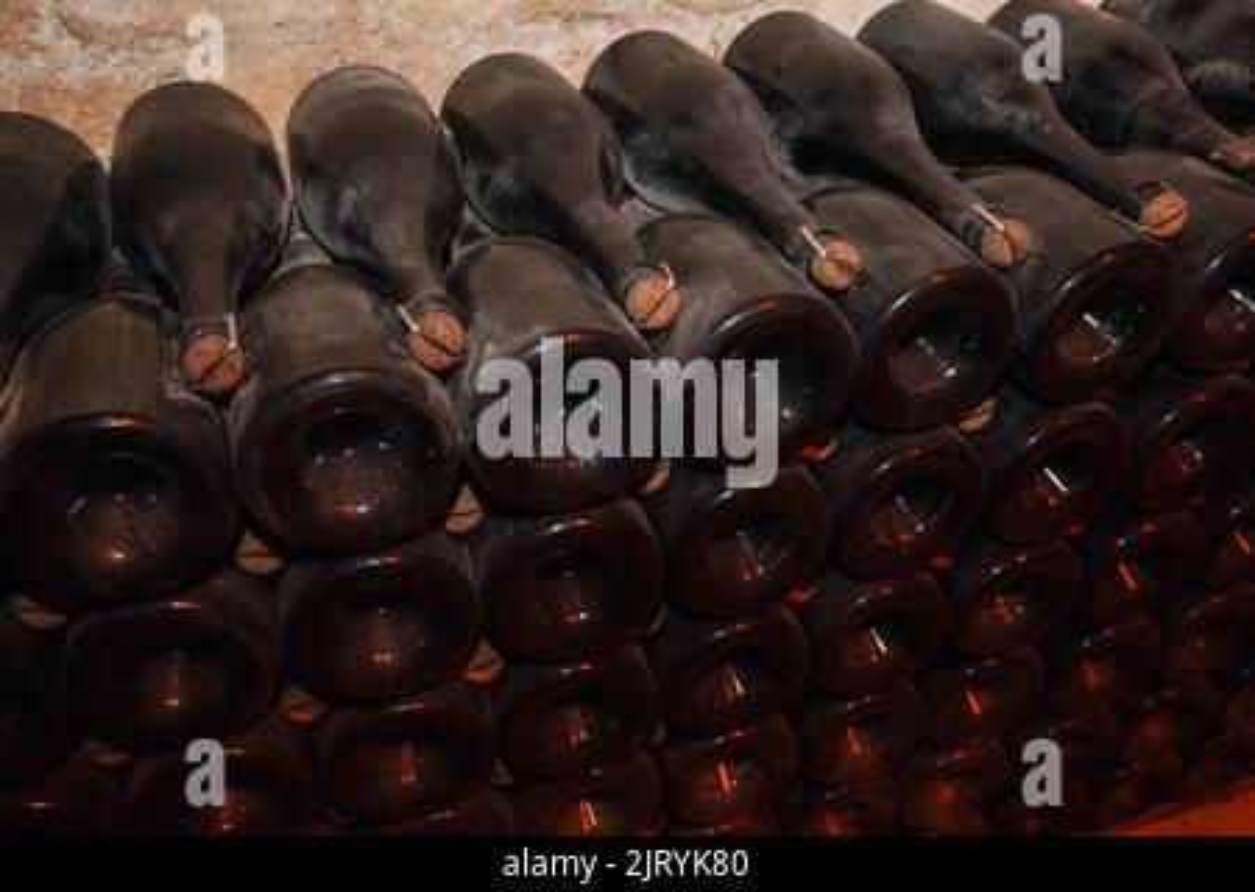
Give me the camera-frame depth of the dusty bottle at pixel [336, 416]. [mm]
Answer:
Approx. 792 mm.
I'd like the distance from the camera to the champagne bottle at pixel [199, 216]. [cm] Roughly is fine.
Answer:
Approx. 82 cm.
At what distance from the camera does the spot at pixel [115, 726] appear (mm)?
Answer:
Approx. 863 mm.
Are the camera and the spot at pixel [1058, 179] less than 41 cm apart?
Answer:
No.
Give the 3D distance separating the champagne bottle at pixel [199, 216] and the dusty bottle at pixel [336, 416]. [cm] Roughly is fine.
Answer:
Approx. 11 cm.
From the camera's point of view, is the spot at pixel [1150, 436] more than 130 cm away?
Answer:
No.
